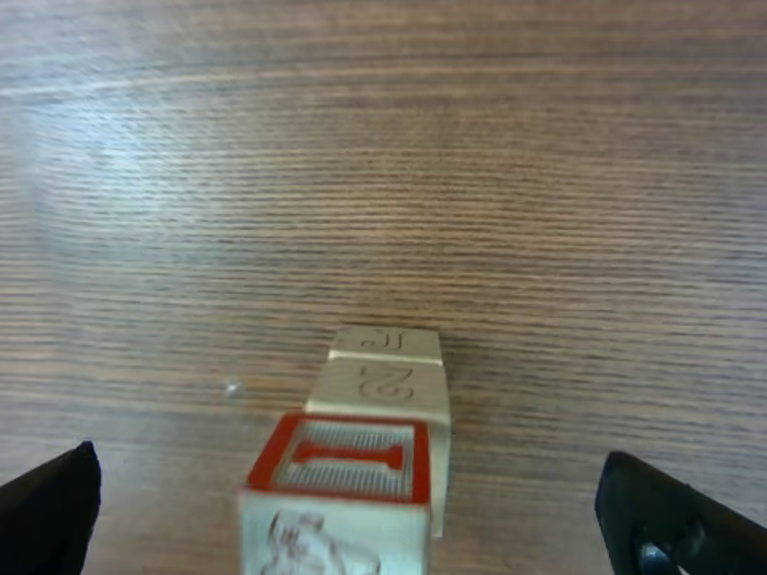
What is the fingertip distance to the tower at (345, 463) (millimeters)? Around 8 millimeters
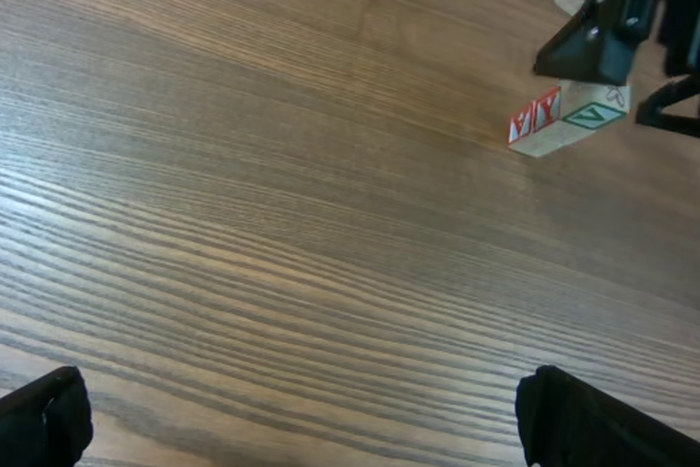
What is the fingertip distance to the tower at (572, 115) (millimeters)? Around 302 millimeters
